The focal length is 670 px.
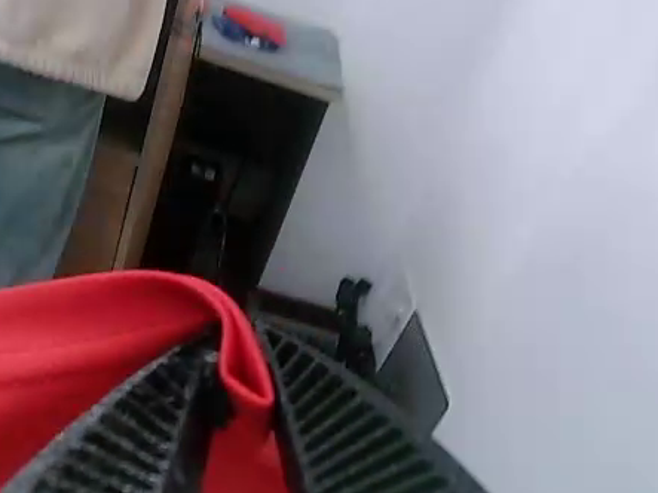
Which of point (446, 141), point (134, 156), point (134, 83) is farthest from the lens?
point (446, 141)

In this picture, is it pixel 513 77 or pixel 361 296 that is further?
pixel 361 296

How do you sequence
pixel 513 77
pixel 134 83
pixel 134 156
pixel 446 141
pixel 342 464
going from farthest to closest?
pixel 446 141 → pixel 513 77 → pixel 134 156 → pixel 134 83 → pixel 342 464

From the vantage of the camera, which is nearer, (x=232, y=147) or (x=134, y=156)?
(x=134, y=156)

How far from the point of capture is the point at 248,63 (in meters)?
1.27

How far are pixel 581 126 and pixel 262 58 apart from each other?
1.947 feet

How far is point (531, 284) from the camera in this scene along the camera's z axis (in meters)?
1.11

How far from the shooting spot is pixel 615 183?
963mm

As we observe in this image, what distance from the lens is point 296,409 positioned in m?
0.10

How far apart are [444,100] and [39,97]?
3.025 ft

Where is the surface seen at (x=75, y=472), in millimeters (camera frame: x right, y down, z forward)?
(-34, 30, 89)

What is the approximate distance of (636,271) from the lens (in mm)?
887

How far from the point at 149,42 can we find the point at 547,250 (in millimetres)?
673

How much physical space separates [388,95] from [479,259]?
1.517 feet

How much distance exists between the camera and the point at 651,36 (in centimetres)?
95.2

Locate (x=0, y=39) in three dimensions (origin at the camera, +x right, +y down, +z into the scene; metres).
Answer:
(-0.384, -0.243, 0.772)

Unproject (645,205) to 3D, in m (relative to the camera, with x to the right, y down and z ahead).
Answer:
(0.404, -0.052, 0.894)

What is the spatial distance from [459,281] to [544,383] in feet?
1.17

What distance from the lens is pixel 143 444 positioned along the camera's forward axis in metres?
0.10

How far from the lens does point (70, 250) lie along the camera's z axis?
1.10 metres

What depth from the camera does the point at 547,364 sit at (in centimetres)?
102.0

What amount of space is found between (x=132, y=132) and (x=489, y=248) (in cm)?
66.5

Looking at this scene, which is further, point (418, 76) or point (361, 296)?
point (361, 296)
